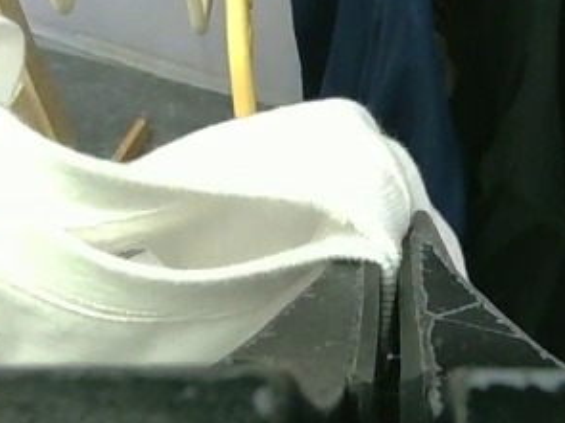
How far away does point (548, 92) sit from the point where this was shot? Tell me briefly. The distance between the lens and point (548, 92) is 0.335 m.
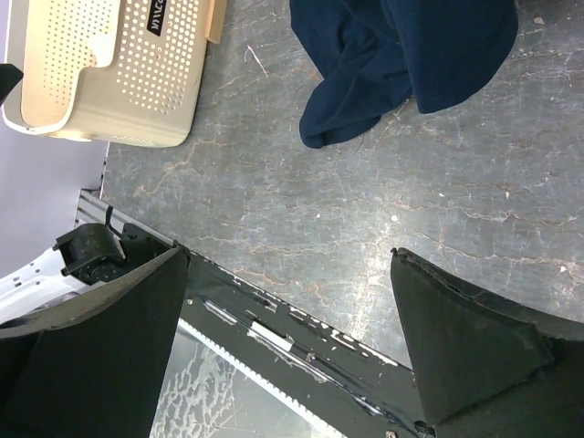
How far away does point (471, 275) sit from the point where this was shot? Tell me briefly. The distance between the lens and point (471, 275) is 0.351 m.
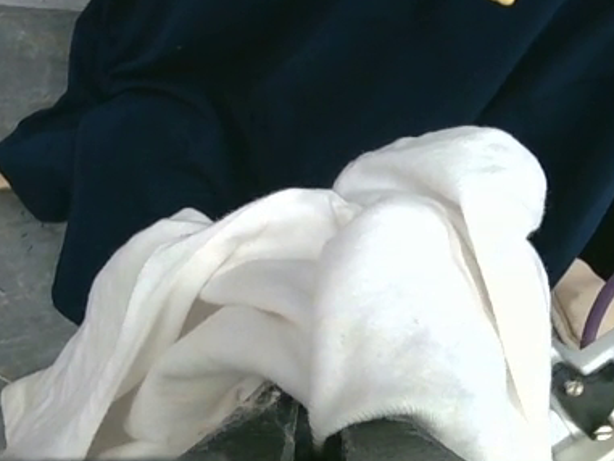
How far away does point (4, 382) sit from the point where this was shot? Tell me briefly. The distance between the lens and point (4, 382) is 0.485 m.
